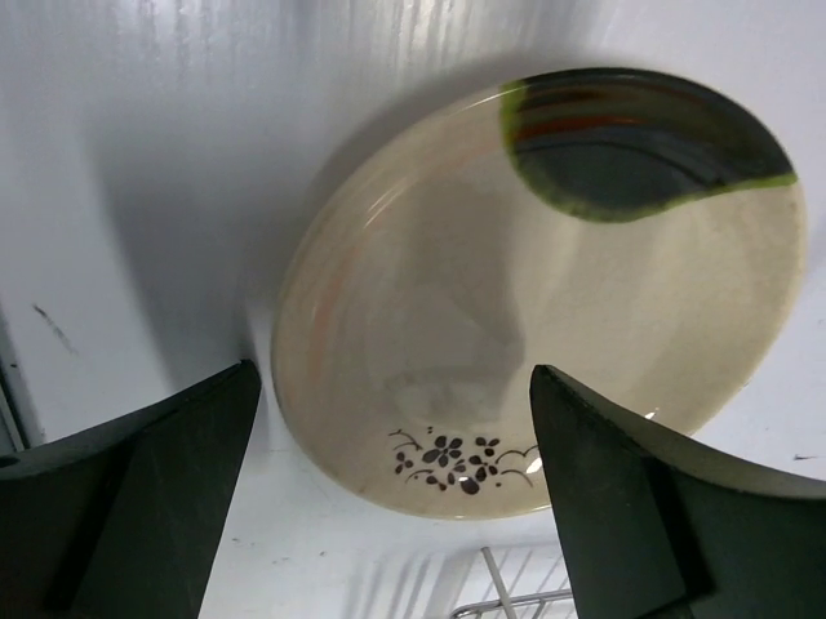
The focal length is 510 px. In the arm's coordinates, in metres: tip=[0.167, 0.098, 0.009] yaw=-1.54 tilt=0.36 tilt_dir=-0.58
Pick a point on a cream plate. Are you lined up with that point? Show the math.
Cream plate: at (598, 222)
Where the gripper would land: (387, 359)
Offset right in the image ≈ 0.058 m
Offset up in the image ≈ 0.042 m
Image right, in the arm's axes = (cos(yaw), sin(yaw)) = (cos(-1.54), sin(-1.54)) = (0.031, -1.000)
Image up, in the arm's axes = (-sin(yaw), cos(yaw)) = (1.000, 0.031)
Move = offset right × image right + offset up × image up = 0.058 × (0.031, -1.000) + 0.042 × (1.000, 0.031) = (0.044, -0.057) m
Target = tip + move = (0.167, 0.098) + (0.044, -0.057) = (0.211, 0.041) m
Distance to move = √(0.044² + (-0.057)²) = 0.072 m
Lined up (within 0.02 m)? 0.072 ≥ 0.02, so no
